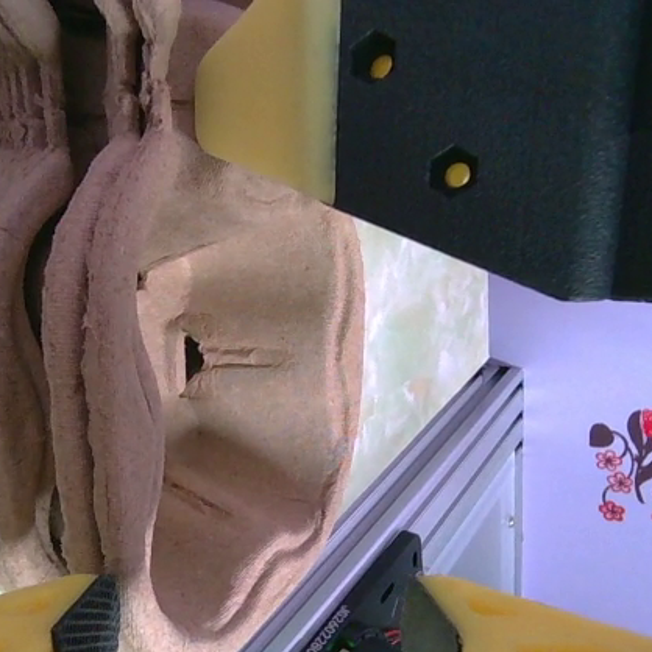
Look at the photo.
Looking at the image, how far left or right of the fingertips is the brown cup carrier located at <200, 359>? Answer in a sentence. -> I need to move sideways to line up with the brown cup carrier located at <200, 359>, and the move is 1.8 centimetres left.
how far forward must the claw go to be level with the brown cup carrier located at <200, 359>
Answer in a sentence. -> The approach-axis offset between the TCP and the brown cup carrier located at <200, 359> is 9.3 centimetres.
